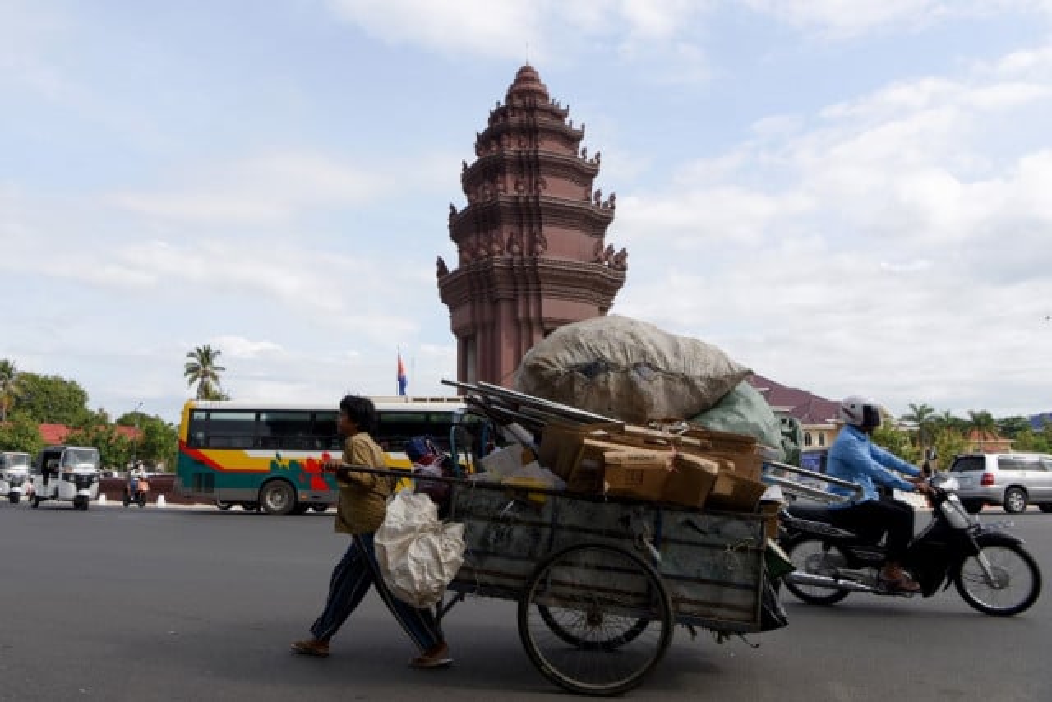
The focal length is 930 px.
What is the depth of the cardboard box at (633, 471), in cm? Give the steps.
Opposite edges: (602, 473), (670, 473)
Real span ≈ 32.8 cm
Span in pixels = 670 − 602 = 68 px
Distance = focal length × real span ÷ span in pixels = 930 × 32.8 ÷ 68 = 448.6 cm
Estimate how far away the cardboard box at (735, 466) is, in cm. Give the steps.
Opposite edges: (708, 456), (760, 457)
Real span ≈ 26.7 cm
Span in pixels = √((760 − 708)² + (457 − 456)²) = 52 px
Distance = focal length × real span ÷ span in pixels = 930 × 26.7 ÷ 52 = 477.5 cm
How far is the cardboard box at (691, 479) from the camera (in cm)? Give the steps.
Opposite edges: (699, 455), (682, 506)
Real span ≈ 25.8 cm
Span in pixels = √((699 − 682)² + (506 − 455)²) = 54 px
Distance = focal length × real span ÷ span in pixels = 930 × 25.8 ÷ 54 = 444.3 cm
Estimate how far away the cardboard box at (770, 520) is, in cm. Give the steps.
Opposite edges: (771, 501), (768, 538)
Real span ≈ 19.2 cm
Span in pixels = √((771 − 768)² + (538 − 501)²) = 37 px
Distance = focal length × real span ÷ span in pixels = 930 × 19.2 ÷ 37 = 482.6 cm
